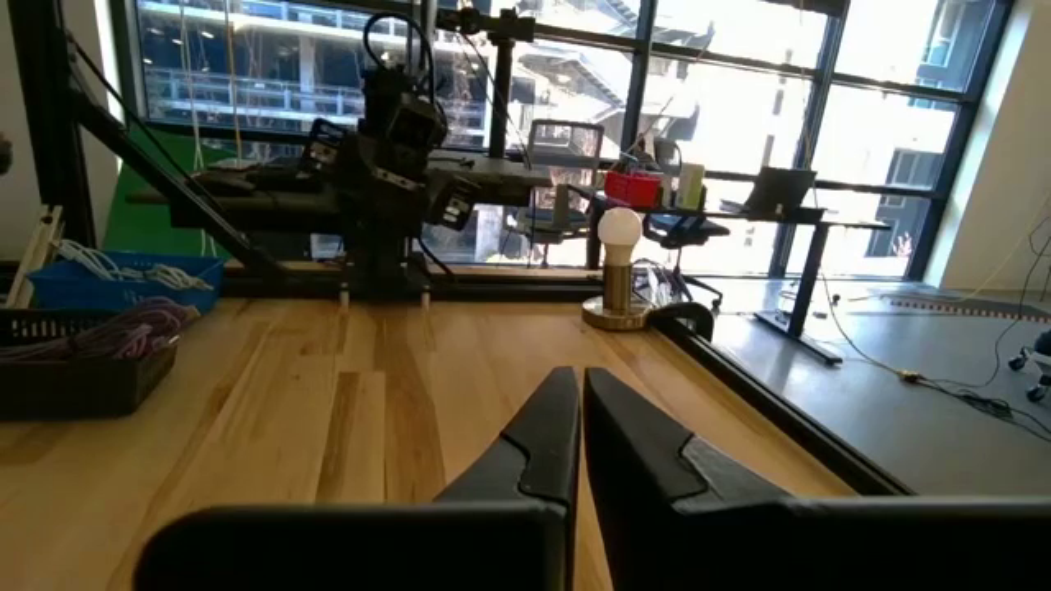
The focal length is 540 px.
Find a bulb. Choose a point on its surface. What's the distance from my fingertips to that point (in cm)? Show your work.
Where the fingertips would meet: pixel (586, 389), depth ≈ 10.9 cm
Bulb: pixel (618, 224), depth ≈ 70.9 cm
Forward = object depth - fingertip depth = 70.9 - 10.9 = 60.0 cm
Right of the fingertips ≈ 10.1 cm
Down from the fingertips ≈ -11.7 cm
Straight-line distance = sqrt(forward^2 + right^2 + down^2) = sqrt(60.0^2 + 10.1^2 + (-11.7)^2) = 62.0 cm
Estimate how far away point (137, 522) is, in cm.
31.7
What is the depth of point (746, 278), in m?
4.163
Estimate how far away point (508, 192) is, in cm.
110.4
